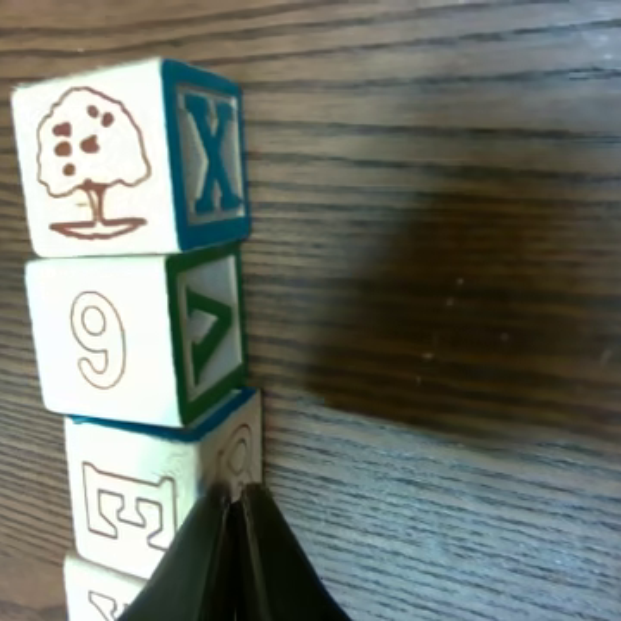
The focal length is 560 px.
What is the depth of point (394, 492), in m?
0.113
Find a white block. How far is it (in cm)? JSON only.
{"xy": [144, 471], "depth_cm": 10.0}
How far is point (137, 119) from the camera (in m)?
0.085
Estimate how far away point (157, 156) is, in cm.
8.5
